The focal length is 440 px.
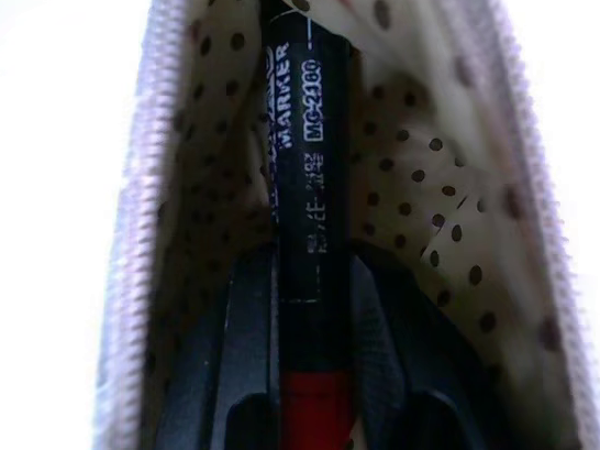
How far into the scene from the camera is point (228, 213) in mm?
99

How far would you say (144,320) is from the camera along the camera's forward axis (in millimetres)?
65

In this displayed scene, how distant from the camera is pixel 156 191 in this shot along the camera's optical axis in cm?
6.6

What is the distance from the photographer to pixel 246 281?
2.85 inches

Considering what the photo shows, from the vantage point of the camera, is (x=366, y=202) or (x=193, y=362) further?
(x=366, y=202)

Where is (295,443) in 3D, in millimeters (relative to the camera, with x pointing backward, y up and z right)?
(-88, -44, -1)

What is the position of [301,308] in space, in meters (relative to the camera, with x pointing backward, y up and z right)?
(-0.086, -0.016, 0.000)

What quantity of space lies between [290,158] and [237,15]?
2.8 cm

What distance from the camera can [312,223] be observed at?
8.5 centimetres

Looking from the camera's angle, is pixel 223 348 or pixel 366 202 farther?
pixel 366 202

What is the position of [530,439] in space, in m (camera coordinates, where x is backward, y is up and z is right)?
(-0.063, -0.031, 0.033)

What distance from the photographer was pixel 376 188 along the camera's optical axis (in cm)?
10.1

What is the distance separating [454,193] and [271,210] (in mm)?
40

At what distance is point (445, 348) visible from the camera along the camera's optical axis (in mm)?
64

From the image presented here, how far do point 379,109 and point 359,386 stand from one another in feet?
0.186

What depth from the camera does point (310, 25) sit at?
0.257ft

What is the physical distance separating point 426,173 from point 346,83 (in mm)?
28

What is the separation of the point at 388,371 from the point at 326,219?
1.27 inches

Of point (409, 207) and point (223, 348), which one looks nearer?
point (223, 348)

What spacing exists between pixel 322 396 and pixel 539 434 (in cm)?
3.9

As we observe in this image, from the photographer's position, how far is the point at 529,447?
62 millimetres
